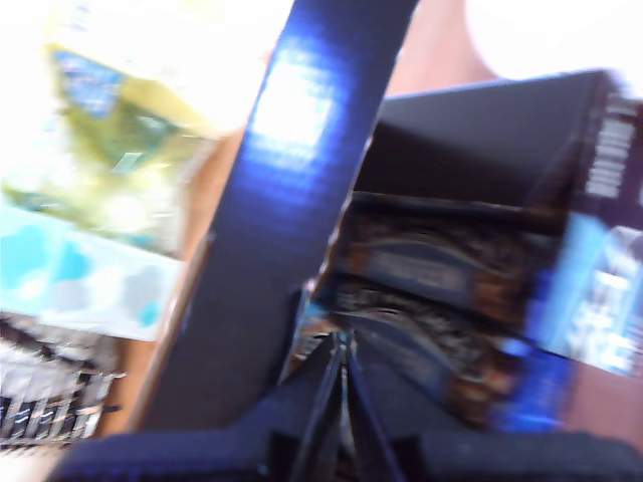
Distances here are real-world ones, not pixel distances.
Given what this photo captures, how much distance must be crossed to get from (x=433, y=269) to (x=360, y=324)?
47 millimetres

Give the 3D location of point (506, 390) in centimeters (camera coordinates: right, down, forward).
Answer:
(6.5, 5.2, 16.5)

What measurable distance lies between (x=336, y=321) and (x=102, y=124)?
14.50 inches

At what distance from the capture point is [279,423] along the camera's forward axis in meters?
0.082

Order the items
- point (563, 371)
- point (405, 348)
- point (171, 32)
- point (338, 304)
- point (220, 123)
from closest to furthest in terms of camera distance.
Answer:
point (563, 371) < point (405, 348) < point (338, 304) < point (171, 32) < point (220, 123)

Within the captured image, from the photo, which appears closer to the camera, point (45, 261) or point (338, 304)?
point (338, 304)

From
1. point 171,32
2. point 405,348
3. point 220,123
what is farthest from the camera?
point 220,123

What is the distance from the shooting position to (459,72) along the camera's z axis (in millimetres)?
310

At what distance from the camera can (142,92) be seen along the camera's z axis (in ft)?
1.513

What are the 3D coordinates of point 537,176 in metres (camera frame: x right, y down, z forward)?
(0.068, -0.023, 0.148)

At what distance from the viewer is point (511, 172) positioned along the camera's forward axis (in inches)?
6.11

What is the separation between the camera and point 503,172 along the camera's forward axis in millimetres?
157

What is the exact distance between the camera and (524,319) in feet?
0.555

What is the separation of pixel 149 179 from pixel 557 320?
1.580 feet

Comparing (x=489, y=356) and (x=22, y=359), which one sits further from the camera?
(x=22, y=359)

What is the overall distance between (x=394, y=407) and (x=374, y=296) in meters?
0.142

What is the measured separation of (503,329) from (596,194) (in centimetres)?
6.3

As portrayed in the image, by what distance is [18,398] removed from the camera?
523 mm

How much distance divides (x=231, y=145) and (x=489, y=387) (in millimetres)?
437

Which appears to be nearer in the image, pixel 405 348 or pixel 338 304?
pixel 405 348

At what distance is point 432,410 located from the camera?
3.39 inches

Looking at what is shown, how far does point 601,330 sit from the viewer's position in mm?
146

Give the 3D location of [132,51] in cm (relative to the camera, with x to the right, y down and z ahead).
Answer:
(-18.4, -18.3, 42.9)
